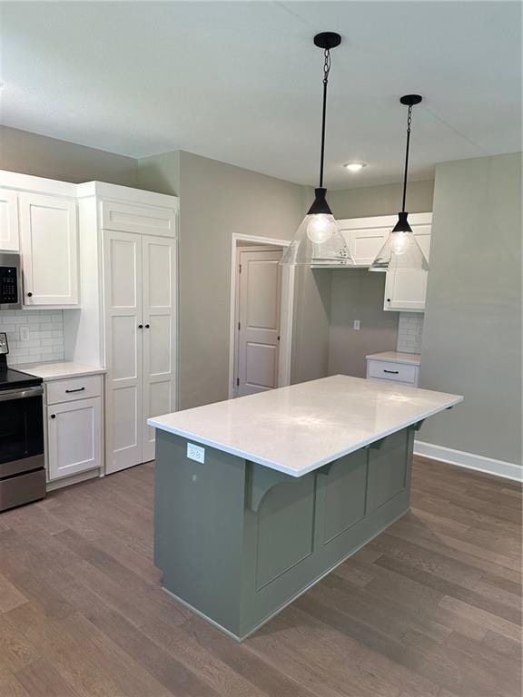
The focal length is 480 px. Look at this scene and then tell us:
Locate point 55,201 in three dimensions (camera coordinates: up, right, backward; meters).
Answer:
(1.11, -1.56, -3.63)

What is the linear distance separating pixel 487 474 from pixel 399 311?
71.2 inches

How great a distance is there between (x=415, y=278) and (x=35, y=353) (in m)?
3.51

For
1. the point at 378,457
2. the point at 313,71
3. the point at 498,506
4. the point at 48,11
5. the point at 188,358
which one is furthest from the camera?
the point at 188,358

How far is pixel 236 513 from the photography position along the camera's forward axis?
81.9 inches

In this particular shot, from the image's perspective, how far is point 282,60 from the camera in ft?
7.93

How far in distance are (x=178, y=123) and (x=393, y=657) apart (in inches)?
136

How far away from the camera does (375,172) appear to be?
4.75m

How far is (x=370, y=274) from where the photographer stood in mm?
5535

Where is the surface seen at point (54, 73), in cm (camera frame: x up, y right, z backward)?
(153, -115, -266)

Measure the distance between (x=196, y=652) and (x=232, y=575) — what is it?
1.14ft

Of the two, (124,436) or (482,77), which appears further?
(124,436)

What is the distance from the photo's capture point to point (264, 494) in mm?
2020

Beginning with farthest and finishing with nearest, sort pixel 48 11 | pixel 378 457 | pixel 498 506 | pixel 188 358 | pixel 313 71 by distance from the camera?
pixel 188 358 > pixel 498 506 > pixel 378 457 > pixel 313 71 > pixel 48 11

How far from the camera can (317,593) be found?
8.21 feet

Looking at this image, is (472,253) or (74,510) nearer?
(74,510)

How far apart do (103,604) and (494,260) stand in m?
3.80

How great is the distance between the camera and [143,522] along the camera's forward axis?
317cm

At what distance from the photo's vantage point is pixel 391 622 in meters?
2.31

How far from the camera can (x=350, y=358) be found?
19.0 ft

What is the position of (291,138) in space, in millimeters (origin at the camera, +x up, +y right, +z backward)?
(1624, 228, -3705)

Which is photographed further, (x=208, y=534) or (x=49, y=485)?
(x=49, y=485)

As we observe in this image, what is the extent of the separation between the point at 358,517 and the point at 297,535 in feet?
2.08
